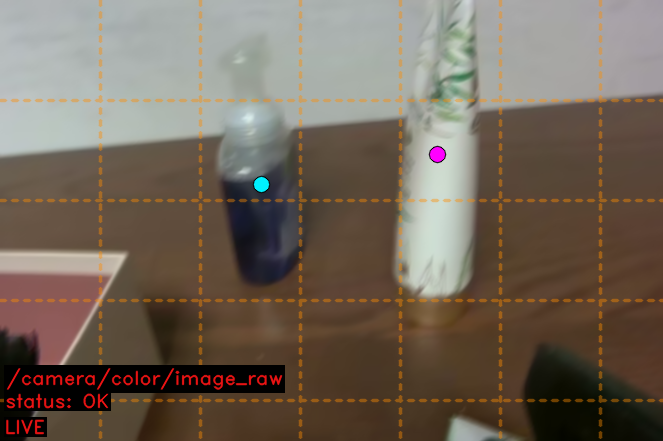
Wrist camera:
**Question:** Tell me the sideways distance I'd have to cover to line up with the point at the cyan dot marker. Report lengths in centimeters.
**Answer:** 1.3 centimeters to the left

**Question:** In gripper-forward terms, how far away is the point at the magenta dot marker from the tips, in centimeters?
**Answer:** ~17.6 centimeters

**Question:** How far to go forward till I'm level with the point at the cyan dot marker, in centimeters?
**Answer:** ~23.3 centimeters

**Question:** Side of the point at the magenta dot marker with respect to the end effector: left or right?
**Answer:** right

